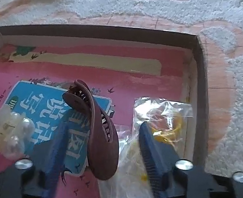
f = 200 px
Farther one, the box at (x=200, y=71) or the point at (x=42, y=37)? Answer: the point at (x=42, y=37)
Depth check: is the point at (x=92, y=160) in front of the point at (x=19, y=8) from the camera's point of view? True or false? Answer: true
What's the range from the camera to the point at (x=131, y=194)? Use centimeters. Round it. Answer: 12 cm
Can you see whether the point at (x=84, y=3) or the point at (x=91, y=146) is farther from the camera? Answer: the point at (x=84, y=3)
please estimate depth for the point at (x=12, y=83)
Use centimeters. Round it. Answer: 22 cm
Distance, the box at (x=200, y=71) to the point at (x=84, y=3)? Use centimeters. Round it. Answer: 28 cm
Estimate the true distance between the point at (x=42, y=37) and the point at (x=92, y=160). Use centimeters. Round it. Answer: 22 cm
